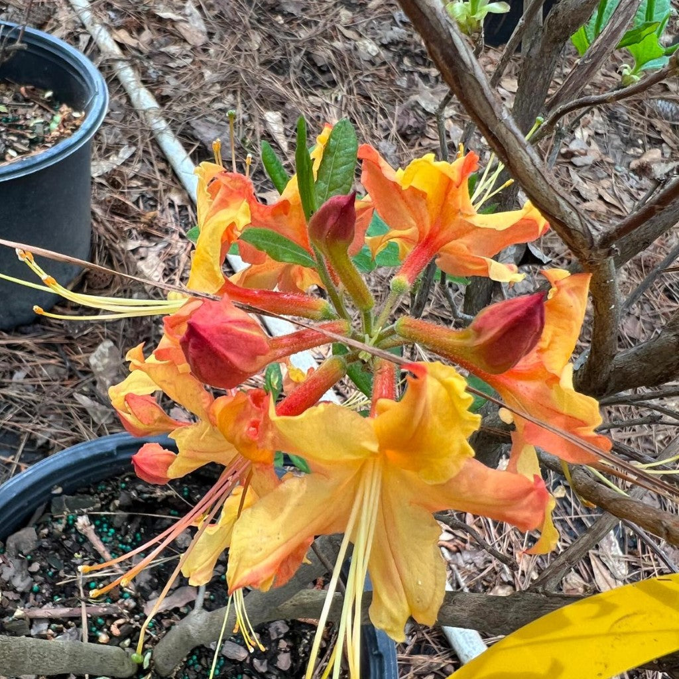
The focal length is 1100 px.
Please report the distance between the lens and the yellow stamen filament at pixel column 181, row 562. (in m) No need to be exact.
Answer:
around 0.25 m
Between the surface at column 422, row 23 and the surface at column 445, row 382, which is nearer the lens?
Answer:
the surface at column 422, row 23
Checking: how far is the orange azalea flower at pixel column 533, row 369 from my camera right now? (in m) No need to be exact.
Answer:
around 0.22 m
